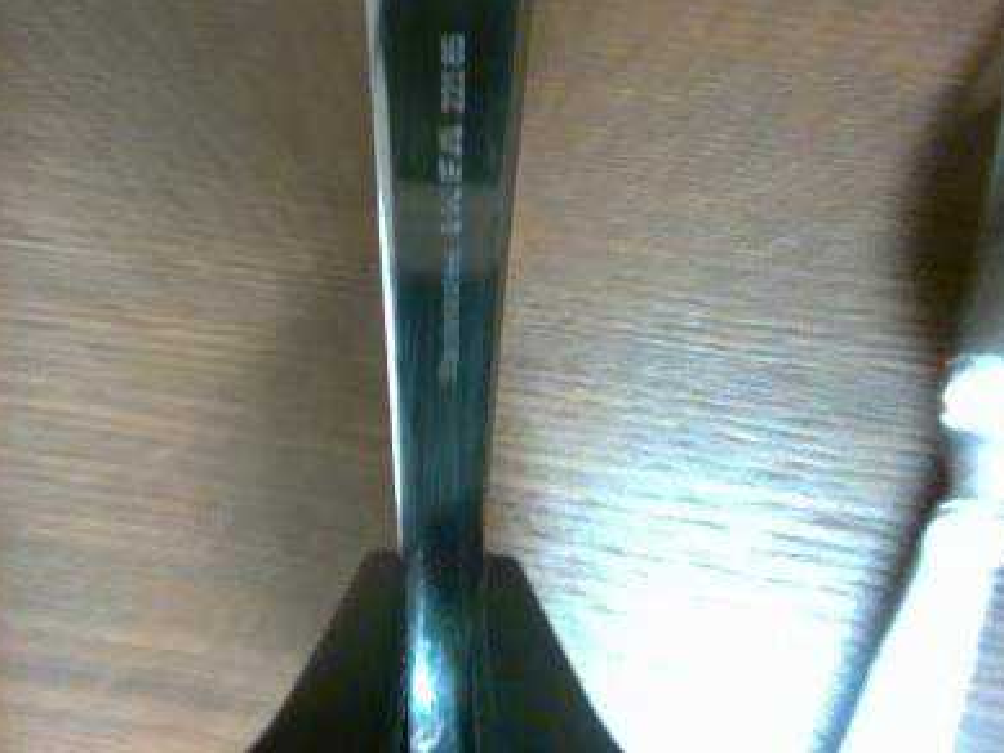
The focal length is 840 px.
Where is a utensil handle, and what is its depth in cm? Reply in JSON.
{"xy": [914, 692], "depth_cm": 14.5}
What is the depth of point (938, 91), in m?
0.12
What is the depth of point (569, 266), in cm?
13.1
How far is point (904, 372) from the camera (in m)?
0.13
